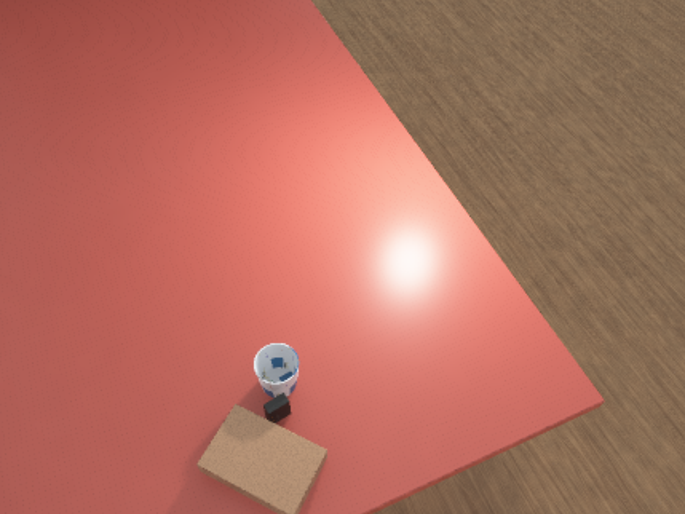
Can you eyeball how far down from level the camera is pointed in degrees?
54 deg
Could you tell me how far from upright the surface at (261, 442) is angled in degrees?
90 deg
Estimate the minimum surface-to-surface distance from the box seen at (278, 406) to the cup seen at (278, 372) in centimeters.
0.8 cm
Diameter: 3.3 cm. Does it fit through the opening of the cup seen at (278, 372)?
yes
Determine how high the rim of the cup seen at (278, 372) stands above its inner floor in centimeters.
7.3 cm
